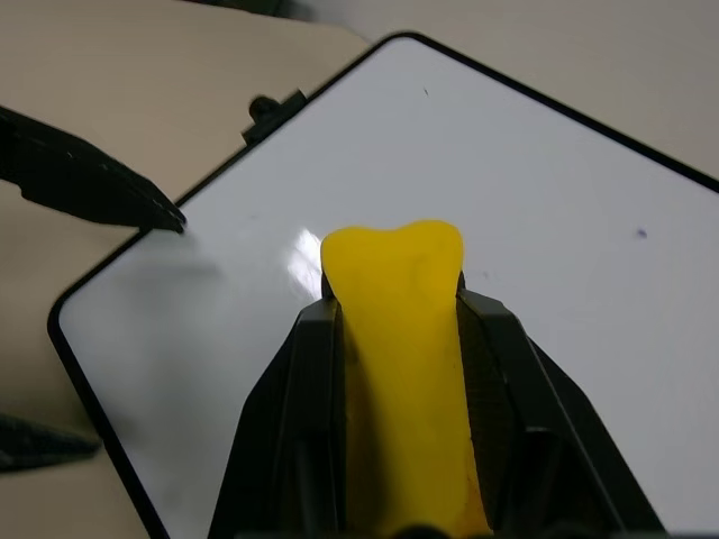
Is the spot at <318, 112> nearer to the point the photo was taken from than the spot at <58, 163>?
Nope.
Is the spot at <64, 292> nearer to the point the photo was taken from than the spot at <107, 156>?
Nope.
Is the spot at <267, 403> nearer to the point the photo was taken from than the spot at <415, 267>?
Yep.
How far from the spot at <267, 403> is the spot at <415, 267>?
The estimated distance from the spot at <267, 403> to the spot at <415, 267> is 1.9 in.
I need the actual distance from the spot at <318, 112> to the spot at <107, 156>, not the on-screen one.
Straight-line distance, the spot at <318, 112> to the spot at <107, 156>: 3.3 in.
depth of the spot at <167, 212>
In this image, the depth of the spot at <167, 212> is roughly 5.9 in.
